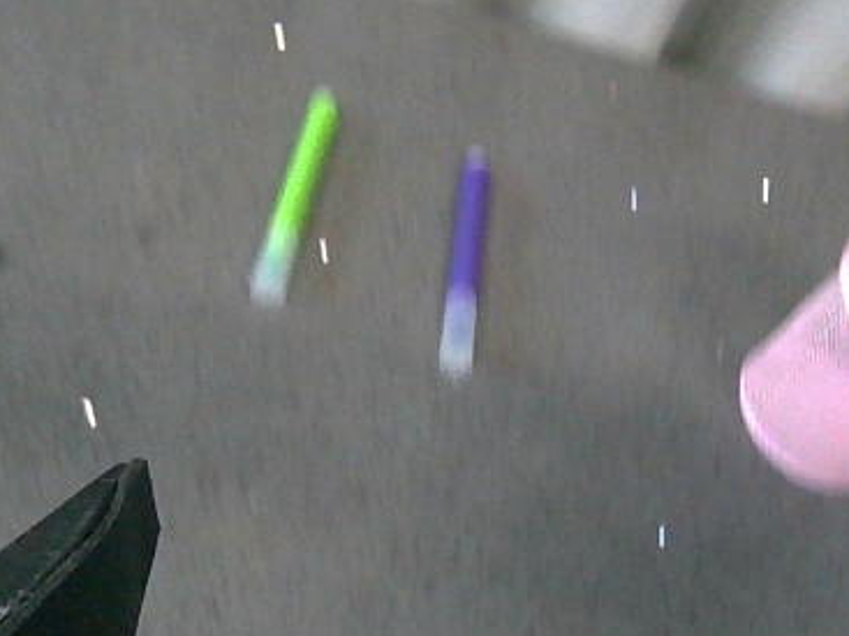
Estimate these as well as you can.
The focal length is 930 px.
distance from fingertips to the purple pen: 35 cm
